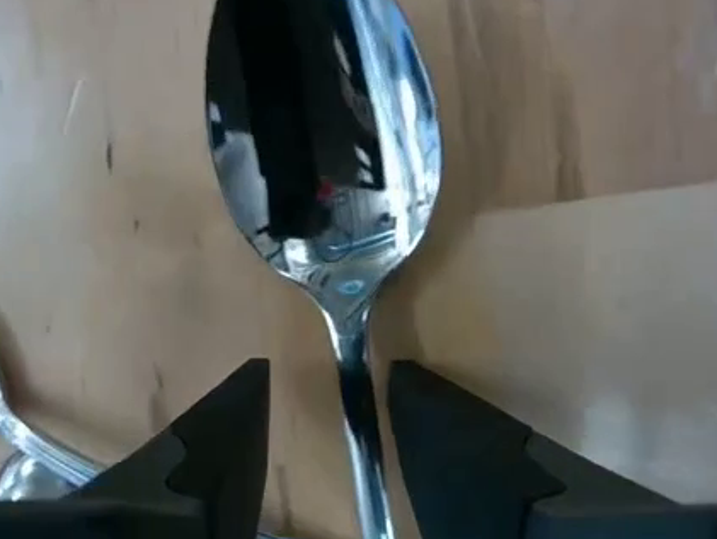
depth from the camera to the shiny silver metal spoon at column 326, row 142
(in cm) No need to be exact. 8cm
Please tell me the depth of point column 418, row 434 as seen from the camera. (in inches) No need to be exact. 3in
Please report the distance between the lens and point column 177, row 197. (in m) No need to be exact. 0.10m
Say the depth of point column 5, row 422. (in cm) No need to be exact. 11cm
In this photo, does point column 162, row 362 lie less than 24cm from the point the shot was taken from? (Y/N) Y
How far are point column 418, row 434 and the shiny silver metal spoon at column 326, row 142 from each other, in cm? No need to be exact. 5cm
